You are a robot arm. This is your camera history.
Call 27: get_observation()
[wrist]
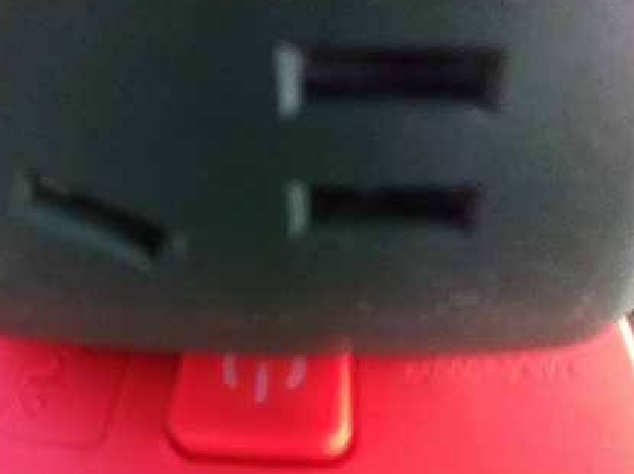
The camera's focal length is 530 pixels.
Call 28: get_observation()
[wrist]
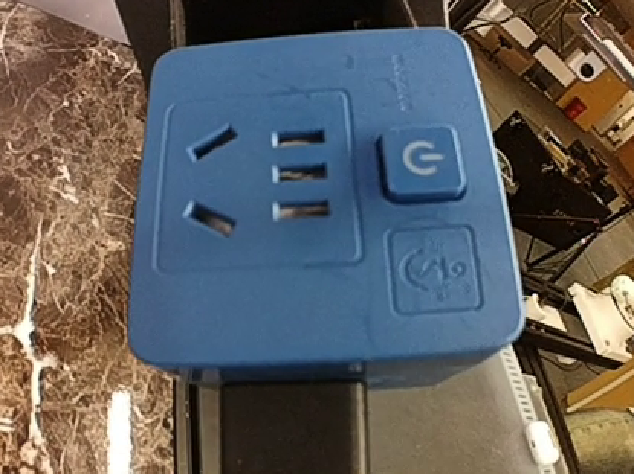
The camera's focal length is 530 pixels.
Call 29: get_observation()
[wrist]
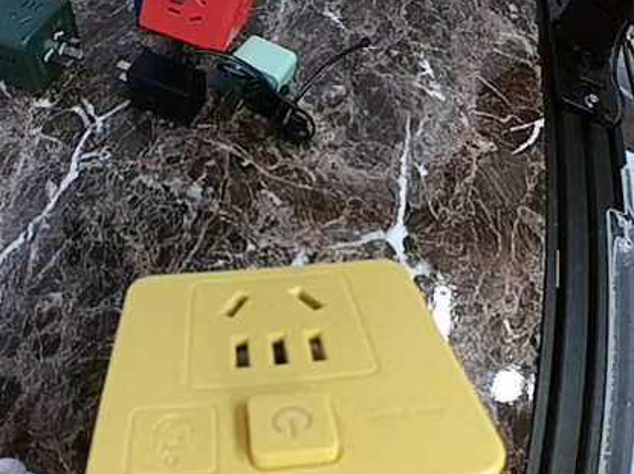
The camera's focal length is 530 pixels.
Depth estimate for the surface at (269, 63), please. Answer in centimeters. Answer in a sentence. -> The camera is separated from the surface at (269, 63) by 34.9 centimeters.
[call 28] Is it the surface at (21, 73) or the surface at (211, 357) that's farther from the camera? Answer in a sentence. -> As for the surface at (21, 73) and the surface at (211, 357), the farther away is the surface at (21, 73).
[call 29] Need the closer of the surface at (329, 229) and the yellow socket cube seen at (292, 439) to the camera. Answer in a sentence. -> Weighing the surface at (329, 229) against the yellow socket cube seen at (292, 439) for camera distance, the nearer is the yellow socket cube seen at (292, 439).
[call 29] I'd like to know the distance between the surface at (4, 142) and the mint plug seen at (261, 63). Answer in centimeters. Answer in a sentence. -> The distance separating the surface at (4, 142) and the mint plug seen at (261, 63) is roughly 19.0 centimeters.
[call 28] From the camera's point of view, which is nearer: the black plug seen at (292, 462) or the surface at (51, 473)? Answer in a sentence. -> The nearer to the camera, of the black plug seen at (292, 462) and the surface at (51, 473), is the black plug seen at (292, 462).
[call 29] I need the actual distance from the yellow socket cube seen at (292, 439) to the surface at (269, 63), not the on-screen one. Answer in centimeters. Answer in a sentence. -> The yellow socket cube seen at (292, 439) and the surface at (269, 63) sit about 32.0 centimeters from each other.
